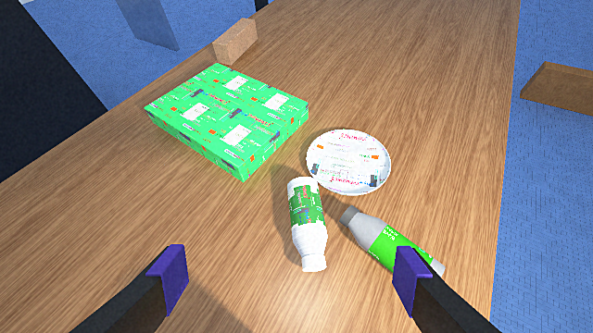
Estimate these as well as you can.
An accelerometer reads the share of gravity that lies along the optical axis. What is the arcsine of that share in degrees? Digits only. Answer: 53
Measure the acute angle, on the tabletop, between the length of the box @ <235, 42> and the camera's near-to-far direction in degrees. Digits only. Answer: 25
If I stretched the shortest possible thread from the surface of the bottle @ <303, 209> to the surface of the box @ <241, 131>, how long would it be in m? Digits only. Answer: 0.076
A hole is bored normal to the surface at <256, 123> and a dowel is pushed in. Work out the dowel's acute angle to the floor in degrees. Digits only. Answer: 90
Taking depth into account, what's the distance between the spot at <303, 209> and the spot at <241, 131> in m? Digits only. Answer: 0.186
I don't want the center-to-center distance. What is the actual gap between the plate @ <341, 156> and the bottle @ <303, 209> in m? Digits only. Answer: 0.008
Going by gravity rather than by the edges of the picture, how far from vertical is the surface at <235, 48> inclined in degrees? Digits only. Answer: 0
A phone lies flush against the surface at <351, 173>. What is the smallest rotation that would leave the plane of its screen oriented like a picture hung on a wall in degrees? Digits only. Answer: 90
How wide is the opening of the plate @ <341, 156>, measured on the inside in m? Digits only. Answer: 0.139
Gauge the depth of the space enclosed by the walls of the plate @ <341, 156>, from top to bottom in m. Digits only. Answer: 0.013
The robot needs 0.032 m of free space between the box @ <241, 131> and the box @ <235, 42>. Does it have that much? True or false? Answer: True
